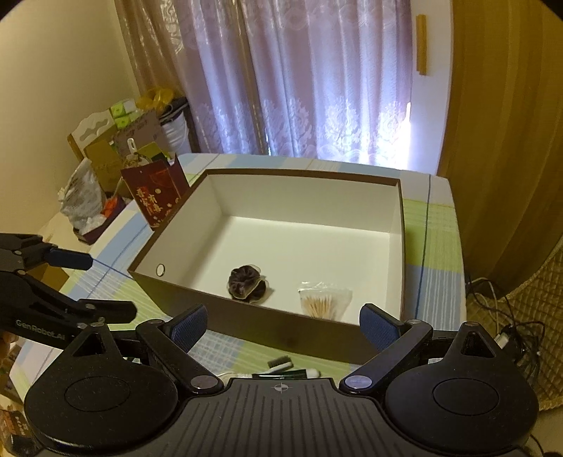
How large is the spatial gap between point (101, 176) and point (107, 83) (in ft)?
2.841

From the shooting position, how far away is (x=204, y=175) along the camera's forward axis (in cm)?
46.4

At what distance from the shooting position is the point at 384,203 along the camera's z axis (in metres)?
0.402

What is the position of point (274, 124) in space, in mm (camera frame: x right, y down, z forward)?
(-36, -725, 1497)

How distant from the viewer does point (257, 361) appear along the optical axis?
0.330 meters

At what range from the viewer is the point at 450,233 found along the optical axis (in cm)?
42.4

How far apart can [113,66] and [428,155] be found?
2.056 metres

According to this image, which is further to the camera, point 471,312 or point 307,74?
point 307,74

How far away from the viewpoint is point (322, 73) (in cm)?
119.1

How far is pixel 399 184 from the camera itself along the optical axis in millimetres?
362

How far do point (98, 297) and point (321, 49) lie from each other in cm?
142.0

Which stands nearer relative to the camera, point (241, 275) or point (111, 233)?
point (241, 275)

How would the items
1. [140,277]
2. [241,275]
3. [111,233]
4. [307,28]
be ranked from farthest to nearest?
[307,28] > [111,233] > [241,275] > [140,277]

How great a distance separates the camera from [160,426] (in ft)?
0.129

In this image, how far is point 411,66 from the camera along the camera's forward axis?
965 millimetres

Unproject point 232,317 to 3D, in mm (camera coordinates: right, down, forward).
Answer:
(-56, 88, 298)

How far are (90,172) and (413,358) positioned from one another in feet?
4.671

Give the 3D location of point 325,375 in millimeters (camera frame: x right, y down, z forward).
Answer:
(58, 169, 304)

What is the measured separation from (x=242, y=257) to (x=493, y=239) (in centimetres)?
71.0

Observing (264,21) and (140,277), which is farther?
(264,21)

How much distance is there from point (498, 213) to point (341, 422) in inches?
30.18

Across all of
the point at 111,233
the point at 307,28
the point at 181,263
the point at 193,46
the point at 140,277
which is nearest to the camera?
the point at 140,277

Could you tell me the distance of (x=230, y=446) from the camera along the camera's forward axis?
0.038m
